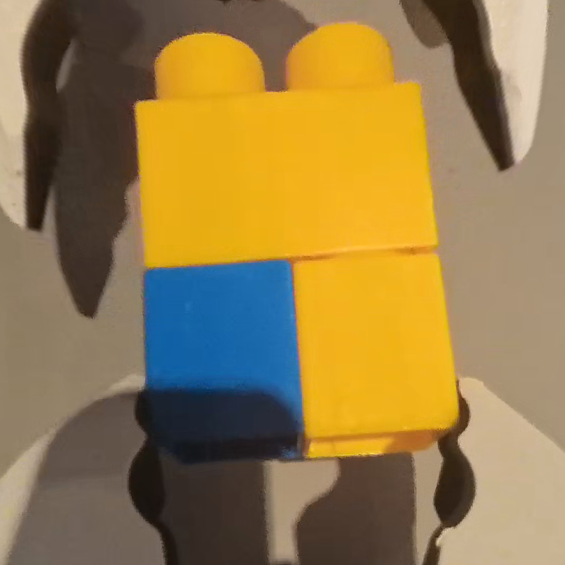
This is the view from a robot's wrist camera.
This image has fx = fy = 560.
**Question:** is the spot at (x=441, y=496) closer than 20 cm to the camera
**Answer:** Yep.

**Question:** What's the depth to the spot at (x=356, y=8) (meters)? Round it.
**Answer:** The depth is 0.30 m.

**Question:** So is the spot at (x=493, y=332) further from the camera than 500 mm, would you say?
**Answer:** Nope.

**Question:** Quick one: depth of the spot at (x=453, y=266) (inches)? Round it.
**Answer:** The camera is 9 in from the spot at (x=453, y=266).

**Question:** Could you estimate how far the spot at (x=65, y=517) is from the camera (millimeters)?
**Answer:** Its depth is about 79 mm.

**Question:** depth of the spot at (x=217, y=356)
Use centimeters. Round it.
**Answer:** It's about 11 cm away.

